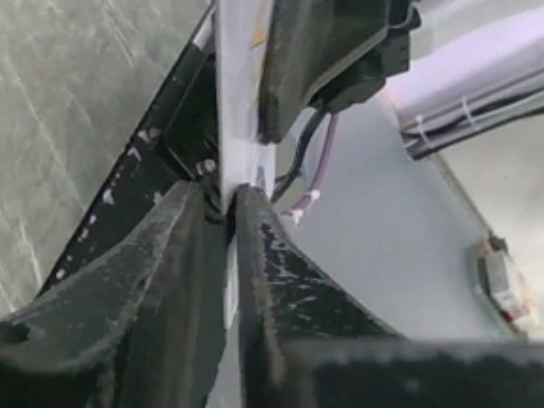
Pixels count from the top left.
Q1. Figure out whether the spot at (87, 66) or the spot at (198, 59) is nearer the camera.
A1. spot at (87, 66)

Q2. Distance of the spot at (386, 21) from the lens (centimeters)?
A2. 21.4

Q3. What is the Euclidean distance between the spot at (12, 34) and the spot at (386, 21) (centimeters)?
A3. 24.5

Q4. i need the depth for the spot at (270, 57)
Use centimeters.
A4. 15.6

